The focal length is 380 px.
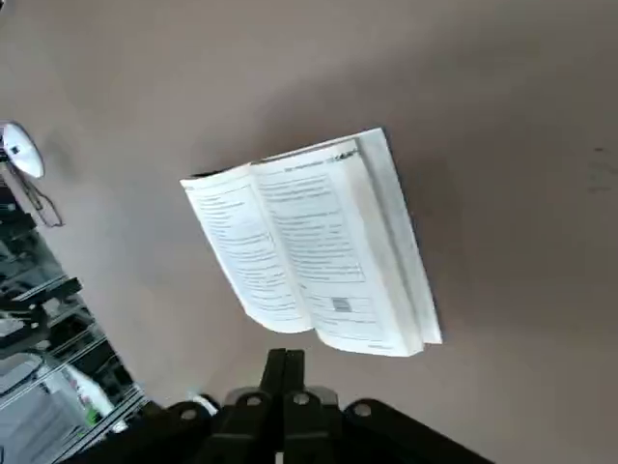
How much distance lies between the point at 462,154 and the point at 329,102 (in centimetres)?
12.8

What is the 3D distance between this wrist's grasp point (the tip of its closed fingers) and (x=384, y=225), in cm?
22.4

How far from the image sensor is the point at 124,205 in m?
0.729

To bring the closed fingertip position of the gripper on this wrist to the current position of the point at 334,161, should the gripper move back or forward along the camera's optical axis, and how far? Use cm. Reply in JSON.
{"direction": "forward", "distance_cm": 17.9}

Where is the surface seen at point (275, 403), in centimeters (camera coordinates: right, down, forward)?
(-1.1, 5.3, 11.7)

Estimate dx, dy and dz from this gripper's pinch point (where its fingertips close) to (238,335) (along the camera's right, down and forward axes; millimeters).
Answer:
(-125, 137, 545)

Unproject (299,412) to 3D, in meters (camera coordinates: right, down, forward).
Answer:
(-0.003, 0.050, 0.103)

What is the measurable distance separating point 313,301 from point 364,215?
0.144m

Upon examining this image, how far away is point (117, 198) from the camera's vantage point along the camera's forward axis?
2.403ft

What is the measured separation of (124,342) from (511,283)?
1.292 m

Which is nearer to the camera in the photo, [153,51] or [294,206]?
[294,206]

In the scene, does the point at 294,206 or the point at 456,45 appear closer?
the point at 456,45

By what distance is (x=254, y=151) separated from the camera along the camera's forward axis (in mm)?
439

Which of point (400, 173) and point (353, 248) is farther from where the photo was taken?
point (353, 248)

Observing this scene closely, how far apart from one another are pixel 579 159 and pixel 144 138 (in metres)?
0.548

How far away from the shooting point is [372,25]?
29.2cm

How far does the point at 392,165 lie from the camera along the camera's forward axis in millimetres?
338

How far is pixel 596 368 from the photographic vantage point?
1.042 feet

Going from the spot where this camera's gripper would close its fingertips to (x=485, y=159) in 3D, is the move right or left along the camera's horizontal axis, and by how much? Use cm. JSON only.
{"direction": "right", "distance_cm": 14.5}

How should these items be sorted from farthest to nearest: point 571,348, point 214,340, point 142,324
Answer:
point 142,324 > point 214,340 > point 571,348

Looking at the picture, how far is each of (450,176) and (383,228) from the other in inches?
3.05

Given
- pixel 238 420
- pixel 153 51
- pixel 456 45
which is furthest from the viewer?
pixel 153 51

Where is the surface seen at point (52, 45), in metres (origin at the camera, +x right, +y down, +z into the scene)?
(-0.418, -0.304, 0.602)

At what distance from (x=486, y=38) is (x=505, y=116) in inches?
2.17

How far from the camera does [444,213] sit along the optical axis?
1.090ft

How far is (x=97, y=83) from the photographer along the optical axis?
0.576m

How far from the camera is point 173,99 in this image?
1.581 ft
